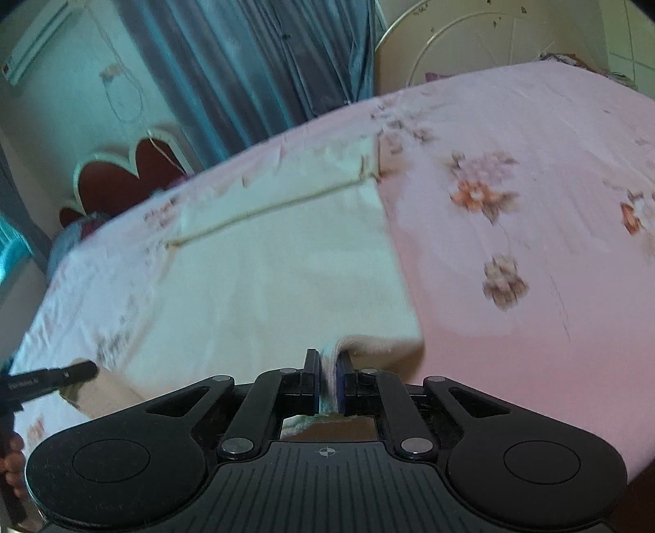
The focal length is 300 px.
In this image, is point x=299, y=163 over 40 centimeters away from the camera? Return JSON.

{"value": true}

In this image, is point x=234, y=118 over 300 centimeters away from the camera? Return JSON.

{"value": false}

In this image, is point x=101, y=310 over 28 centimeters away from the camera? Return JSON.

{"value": true}

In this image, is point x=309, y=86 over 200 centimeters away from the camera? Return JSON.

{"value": false}

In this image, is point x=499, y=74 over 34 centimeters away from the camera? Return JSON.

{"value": true}

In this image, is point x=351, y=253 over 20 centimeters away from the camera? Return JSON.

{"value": true}

